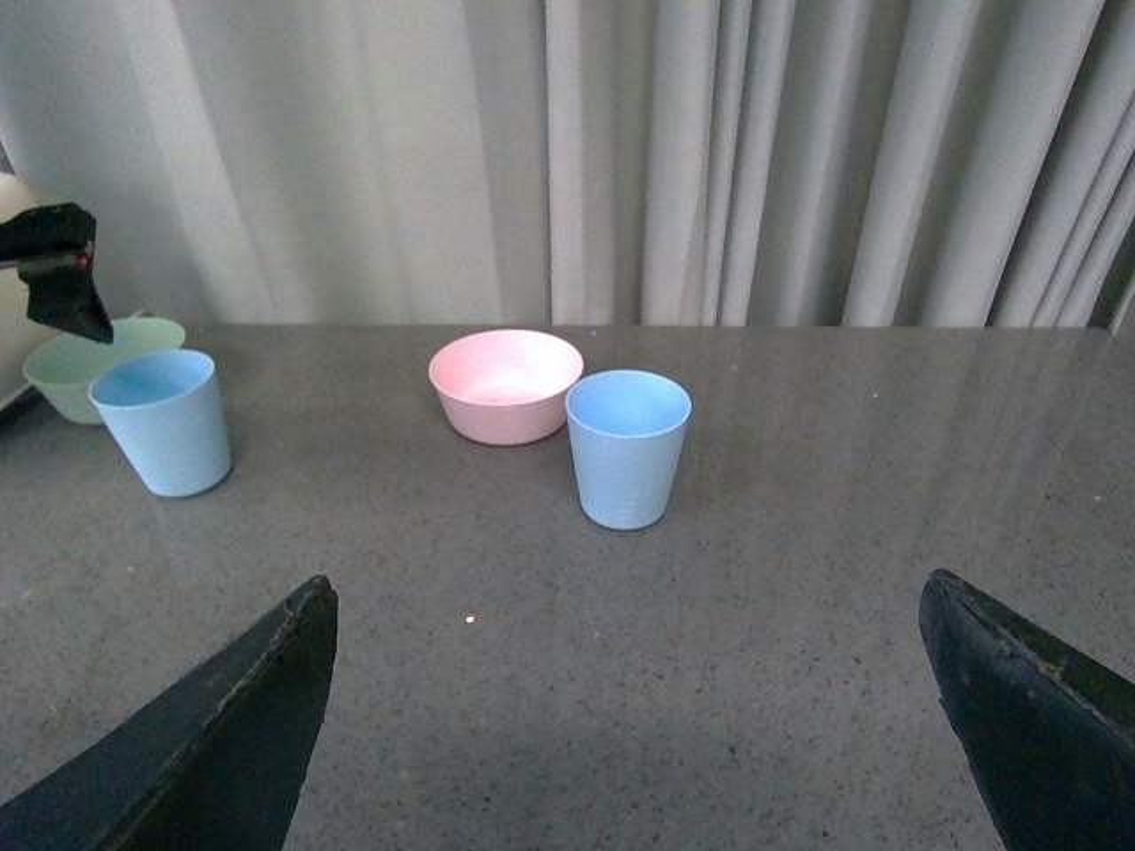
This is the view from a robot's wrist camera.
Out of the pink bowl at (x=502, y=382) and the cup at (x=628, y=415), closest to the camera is the cup.
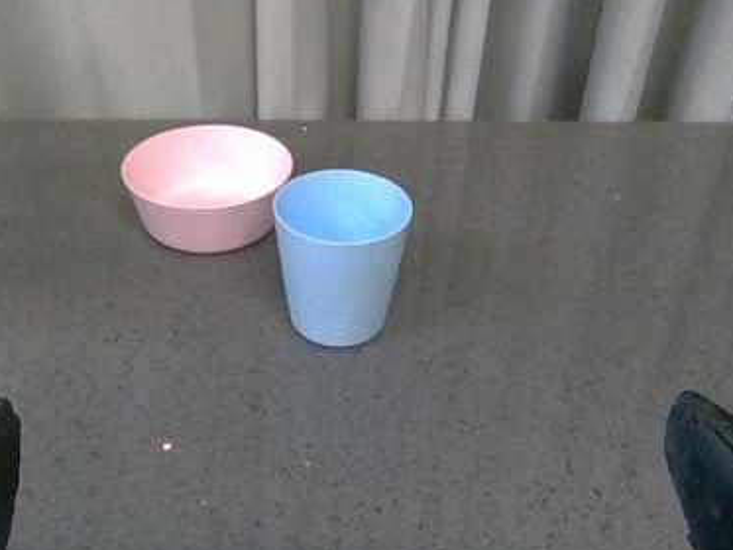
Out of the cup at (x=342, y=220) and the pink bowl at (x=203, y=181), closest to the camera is the cup.
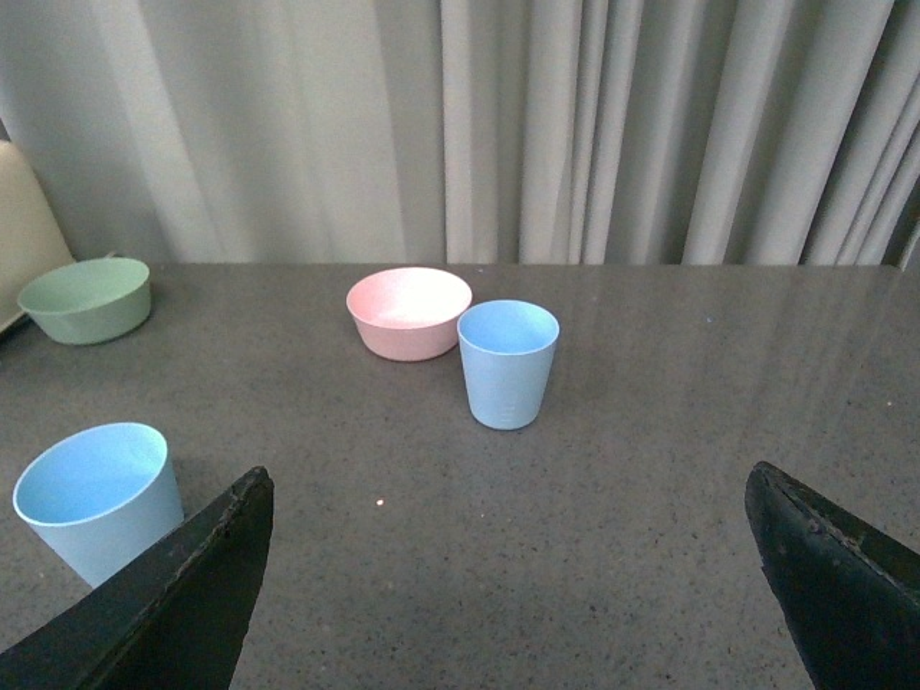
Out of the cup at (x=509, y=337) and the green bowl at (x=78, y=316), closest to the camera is the cup.
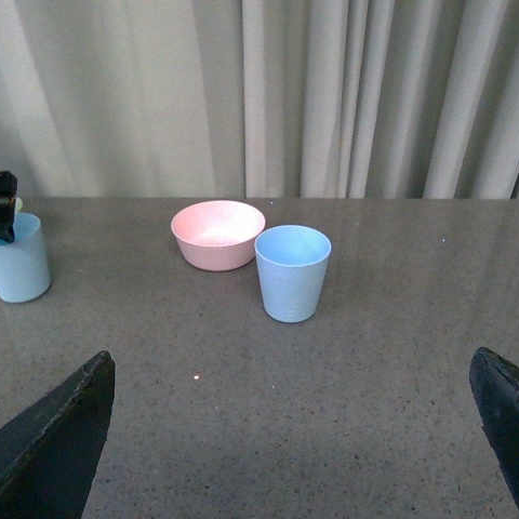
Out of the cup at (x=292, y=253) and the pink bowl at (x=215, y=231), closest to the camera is the cup.
